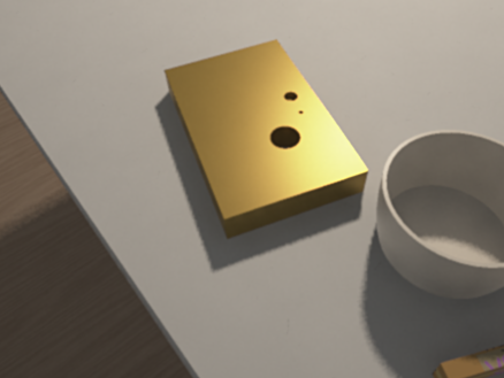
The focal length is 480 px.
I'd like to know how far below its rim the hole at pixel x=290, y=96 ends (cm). 0.6 cm
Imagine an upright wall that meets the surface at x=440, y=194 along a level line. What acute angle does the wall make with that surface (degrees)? 90°
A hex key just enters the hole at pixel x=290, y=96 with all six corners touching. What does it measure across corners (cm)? 1.2 cm
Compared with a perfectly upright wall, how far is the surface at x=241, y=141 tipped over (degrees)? 90°
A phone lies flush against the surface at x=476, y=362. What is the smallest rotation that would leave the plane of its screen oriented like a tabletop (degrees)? 0°
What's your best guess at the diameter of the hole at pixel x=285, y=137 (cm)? 2.5 cm
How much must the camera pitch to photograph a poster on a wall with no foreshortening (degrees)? 54°
